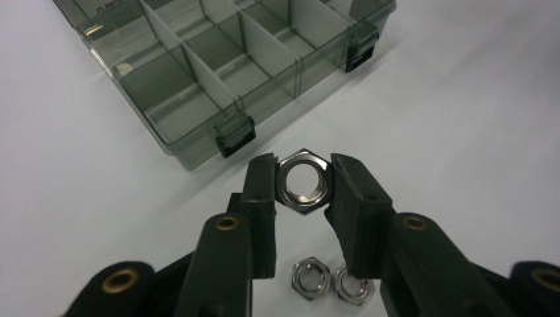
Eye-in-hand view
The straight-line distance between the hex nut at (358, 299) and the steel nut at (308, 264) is 3.1cm.
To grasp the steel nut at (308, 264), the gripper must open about 2.0cm.
